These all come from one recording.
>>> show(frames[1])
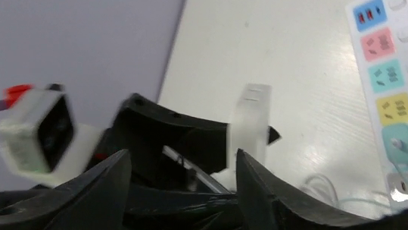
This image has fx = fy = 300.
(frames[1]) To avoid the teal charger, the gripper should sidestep left.
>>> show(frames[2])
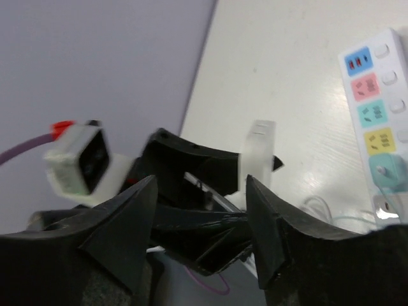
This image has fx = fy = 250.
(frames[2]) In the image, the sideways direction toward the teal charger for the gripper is right.
